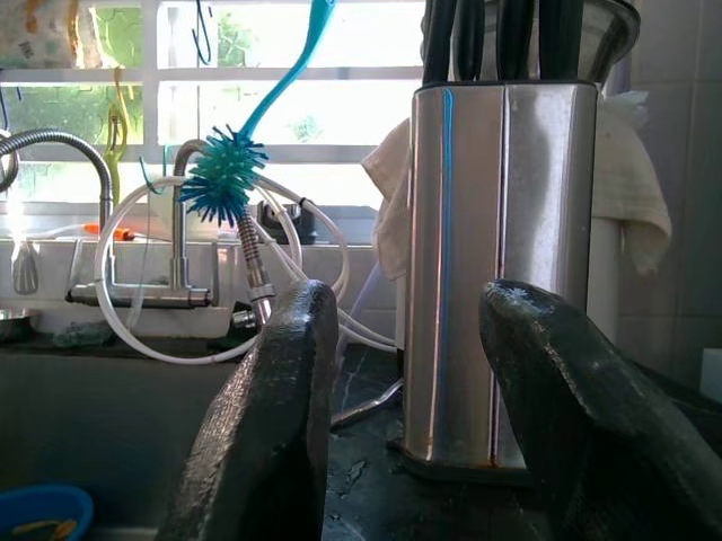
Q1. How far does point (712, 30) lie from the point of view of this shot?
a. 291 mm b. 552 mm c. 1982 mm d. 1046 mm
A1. b.

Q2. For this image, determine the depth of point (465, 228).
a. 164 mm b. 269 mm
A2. b.

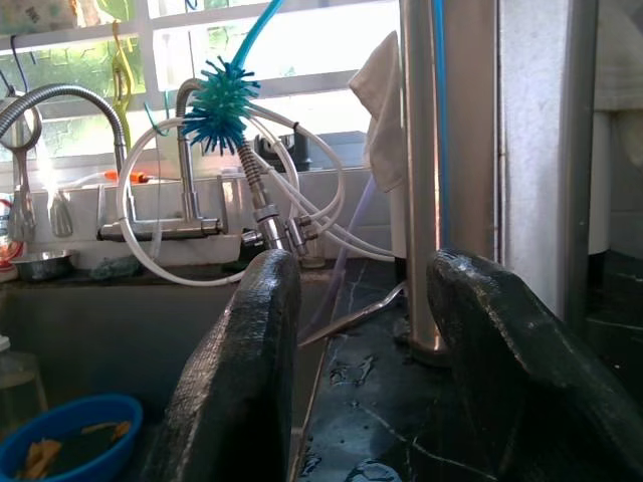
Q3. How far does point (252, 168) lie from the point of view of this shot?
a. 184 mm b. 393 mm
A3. b.

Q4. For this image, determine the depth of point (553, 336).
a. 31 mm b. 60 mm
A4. b.

